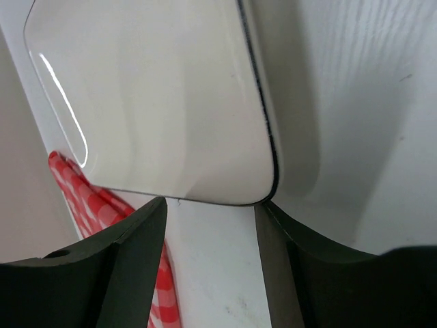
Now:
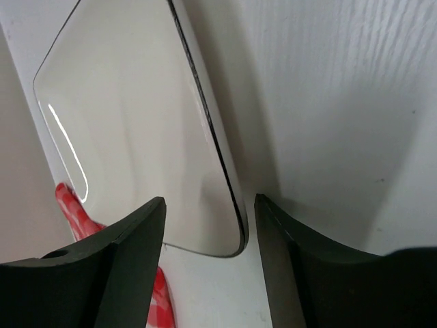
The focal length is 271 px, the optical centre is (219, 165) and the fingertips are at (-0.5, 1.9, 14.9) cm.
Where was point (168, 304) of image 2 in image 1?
[167, 266]
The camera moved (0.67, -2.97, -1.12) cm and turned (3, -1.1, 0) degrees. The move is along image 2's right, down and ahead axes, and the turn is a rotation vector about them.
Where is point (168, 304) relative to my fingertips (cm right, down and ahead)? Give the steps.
Same point in image 1: (167, 266)
Lens distortion: small
With the camera's turn undone = (167, 266) rotated by (-3, 1.1, 0) degrees = (171, 282)
Parallax in y = 282 - 304 = -22 px
Pixels from centre = 282 - 165 = 117 px
Depth = (focal length · move down - pixels from centre · move ahead) / parallax = (271 · (-2.97) - 117 · (-1.12)) / (-22) = (-804.87 - (-131.04)) / (-22) = -673.83 / (-22) = 30.6 cm
Right of the camera ≈ -5.9 cm
Down from the camera ≈ 15.8 cm
From the fingertips = (right, down, depth) - fingertips = (-5.9, 15.8, 30.6) - (-0.5, 1.9, 14.9) = (-5.4, 13.9, 15.7) cm
Between the fingers? no
